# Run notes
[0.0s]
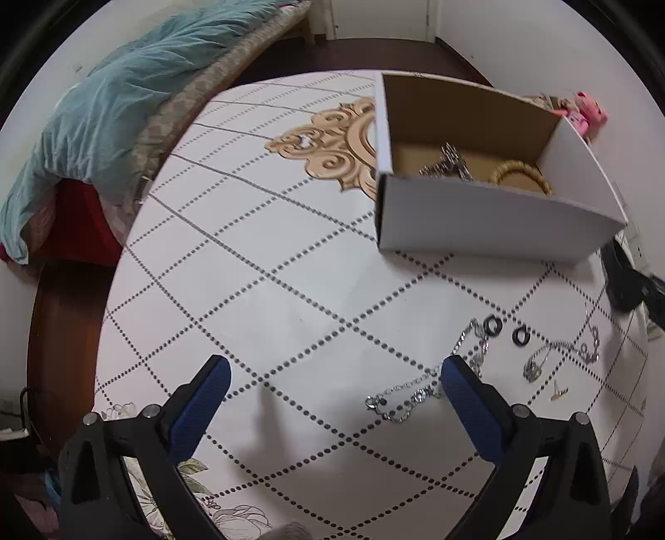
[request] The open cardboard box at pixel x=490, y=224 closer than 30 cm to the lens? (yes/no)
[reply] yes
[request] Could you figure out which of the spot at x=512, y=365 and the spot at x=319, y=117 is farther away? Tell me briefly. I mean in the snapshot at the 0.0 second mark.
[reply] The spot at x=319, y=117.
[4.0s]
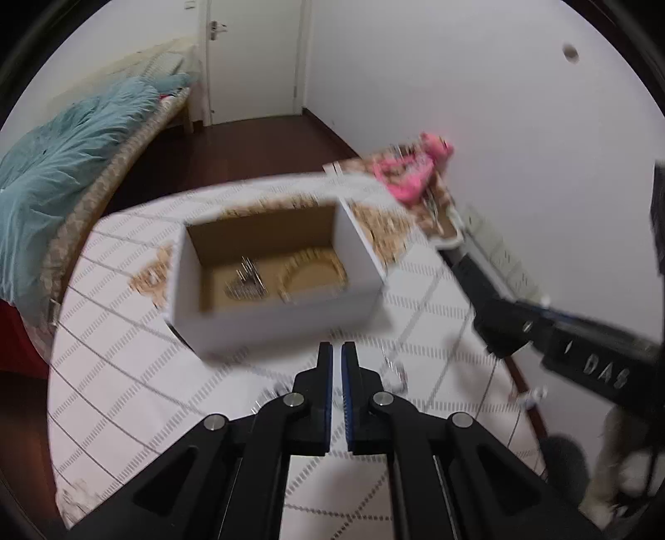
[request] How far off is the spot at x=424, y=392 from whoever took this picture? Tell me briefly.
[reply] 22.2 cm, roughly.
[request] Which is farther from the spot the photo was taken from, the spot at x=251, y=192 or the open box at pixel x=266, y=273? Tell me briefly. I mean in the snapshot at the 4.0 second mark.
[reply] The spot at x=251, y=192 is the farther one.
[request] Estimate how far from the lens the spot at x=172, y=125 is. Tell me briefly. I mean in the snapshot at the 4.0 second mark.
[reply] Maybe 161.8 cm.
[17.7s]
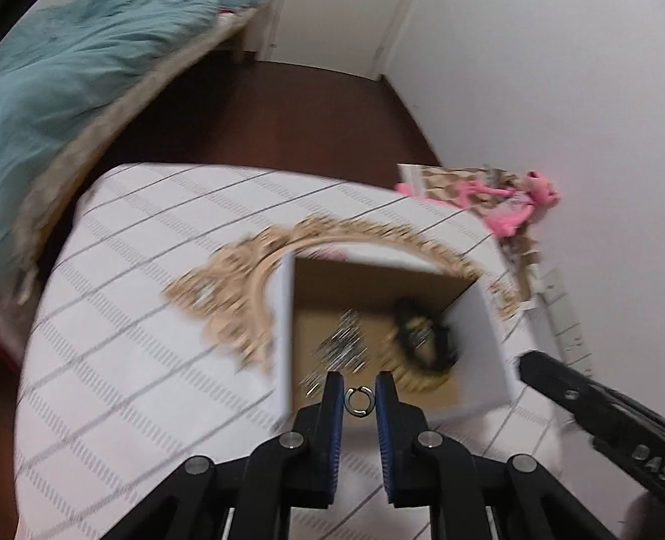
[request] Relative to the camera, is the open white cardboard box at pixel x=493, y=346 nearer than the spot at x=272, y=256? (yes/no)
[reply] yes
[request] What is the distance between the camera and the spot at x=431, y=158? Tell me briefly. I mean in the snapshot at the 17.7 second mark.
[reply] The spot at x=431, y=158 sits about 138.0 cm away.
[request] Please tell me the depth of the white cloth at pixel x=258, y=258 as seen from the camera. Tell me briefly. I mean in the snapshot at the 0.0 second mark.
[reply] 17.1 cm, roughly.
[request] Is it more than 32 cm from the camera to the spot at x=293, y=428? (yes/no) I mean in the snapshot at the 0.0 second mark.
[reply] no
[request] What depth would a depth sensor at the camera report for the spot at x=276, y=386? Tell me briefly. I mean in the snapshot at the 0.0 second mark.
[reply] Roughly 13.9 cm from the viewpoint.
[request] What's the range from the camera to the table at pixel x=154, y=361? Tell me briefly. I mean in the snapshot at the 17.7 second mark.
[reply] It's roughly 21.5 cm from the lens.
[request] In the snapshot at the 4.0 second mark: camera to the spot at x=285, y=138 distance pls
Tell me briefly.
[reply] That's 161.7 cm.
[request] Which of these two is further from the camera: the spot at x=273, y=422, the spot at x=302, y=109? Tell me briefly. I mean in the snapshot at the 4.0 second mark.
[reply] The farther one is the spot at x=302, y=109.
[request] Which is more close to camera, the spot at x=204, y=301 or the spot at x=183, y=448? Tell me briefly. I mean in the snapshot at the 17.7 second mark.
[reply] The nearer one is the spot at x=183, y=448.
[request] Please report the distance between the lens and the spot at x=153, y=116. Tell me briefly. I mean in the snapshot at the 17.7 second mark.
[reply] 116.5 cm, roughly.
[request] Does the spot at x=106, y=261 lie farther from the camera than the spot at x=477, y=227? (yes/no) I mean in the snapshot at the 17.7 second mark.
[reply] no
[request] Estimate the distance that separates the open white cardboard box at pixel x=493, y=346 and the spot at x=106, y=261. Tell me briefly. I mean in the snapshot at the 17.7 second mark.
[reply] They're about 37.3 cm apart.
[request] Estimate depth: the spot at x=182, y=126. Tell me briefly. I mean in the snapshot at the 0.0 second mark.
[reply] Its depth is about 37.8 cm.
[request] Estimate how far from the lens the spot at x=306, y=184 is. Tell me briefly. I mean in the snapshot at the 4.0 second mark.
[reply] Roughly 41.7 cm.
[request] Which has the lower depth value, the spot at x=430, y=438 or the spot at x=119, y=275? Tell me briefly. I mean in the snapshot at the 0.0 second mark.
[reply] The spot at x=430, y=438 sits closer.
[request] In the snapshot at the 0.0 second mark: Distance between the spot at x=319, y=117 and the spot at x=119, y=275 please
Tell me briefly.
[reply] The distance is about 25.8 cm.
